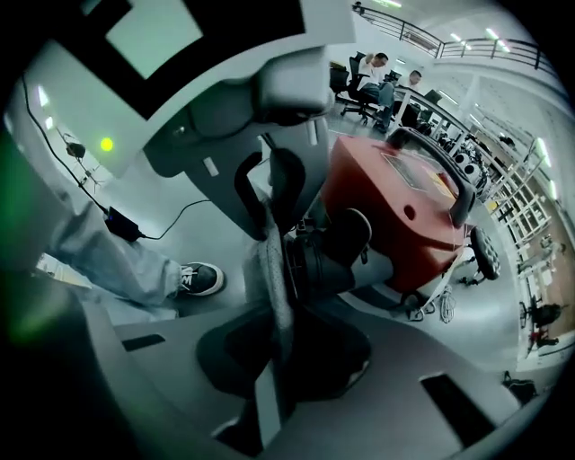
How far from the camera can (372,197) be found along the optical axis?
0.308 feet

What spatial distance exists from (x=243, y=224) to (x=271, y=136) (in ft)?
0.257

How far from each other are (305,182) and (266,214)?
49 mm

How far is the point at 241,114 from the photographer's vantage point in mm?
66

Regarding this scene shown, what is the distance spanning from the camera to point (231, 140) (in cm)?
7.8

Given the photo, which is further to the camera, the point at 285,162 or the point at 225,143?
the point at 285,162

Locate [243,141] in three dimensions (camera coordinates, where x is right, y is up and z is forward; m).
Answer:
(-0.031, 0.060, 0.082)

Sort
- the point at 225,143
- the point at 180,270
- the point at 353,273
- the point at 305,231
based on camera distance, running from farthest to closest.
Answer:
1. the point at 180,270
2. the point at 305,231
3. the point at 353,273
4. the point at 225,143

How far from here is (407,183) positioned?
0.102 metres

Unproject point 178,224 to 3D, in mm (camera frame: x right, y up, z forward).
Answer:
(-507, 21, 518)

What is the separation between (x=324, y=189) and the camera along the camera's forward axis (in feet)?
0.503

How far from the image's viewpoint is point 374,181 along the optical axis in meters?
0.091

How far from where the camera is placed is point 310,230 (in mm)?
181

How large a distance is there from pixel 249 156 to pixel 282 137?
2.8 centimetres

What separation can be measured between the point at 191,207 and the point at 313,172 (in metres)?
0.671

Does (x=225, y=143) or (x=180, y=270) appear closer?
(x=225, y=143)

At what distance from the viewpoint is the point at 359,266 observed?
0.340 feet

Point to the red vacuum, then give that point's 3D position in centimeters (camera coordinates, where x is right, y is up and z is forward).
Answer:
(401, 207), at (8.2, 1.5, 8.2)

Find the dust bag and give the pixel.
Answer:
(269,269)
